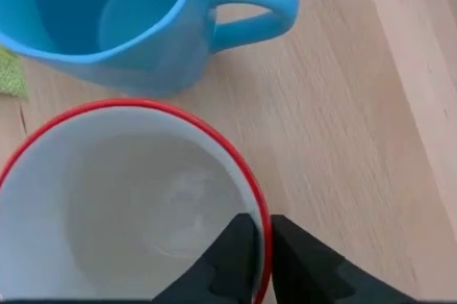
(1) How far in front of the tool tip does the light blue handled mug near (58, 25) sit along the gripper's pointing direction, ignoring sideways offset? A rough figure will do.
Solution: 7 cm
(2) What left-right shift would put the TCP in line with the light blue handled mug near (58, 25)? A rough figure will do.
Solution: left 9 cm
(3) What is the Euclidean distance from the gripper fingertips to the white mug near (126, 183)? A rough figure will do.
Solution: 6 cm
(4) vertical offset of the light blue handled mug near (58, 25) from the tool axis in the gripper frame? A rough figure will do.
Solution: up 7 cm
